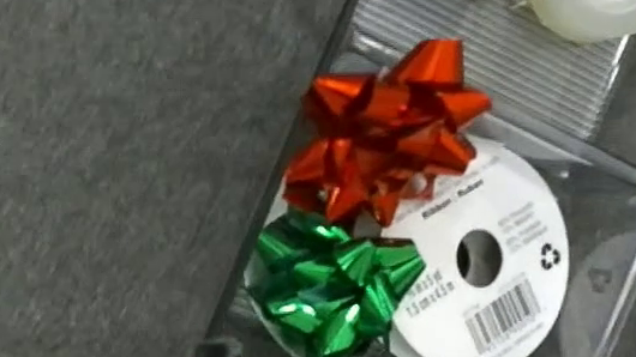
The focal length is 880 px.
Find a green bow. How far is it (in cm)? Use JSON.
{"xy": [328, 296], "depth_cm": 27.1}
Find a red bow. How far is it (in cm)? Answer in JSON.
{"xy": [393, 116], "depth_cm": 24.8}
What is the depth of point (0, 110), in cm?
29.2
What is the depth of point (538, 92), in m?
0.331
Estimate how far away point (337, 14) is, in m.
0.311
